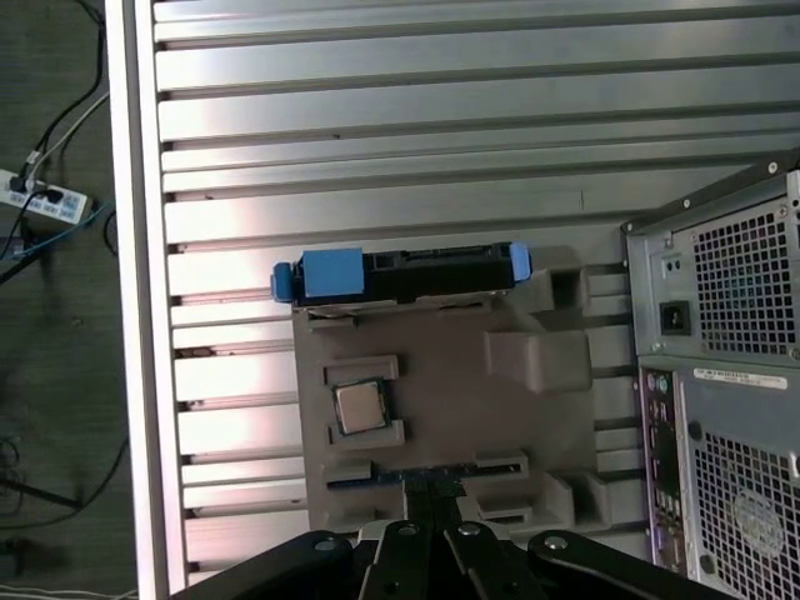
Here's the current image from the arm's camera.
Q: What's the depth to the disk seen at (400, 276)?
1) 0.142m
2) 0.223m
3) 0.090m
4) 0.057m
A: 2) 0.223m
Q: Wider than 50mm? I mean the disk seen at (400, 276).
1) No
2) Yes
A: 1) No
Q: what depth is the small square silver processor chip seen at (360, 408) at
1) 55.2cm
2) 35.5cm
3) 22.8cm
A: 2) 35.5cm
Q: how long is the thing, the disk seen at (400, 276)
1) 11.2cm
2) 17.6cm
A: 1) 11.2cm
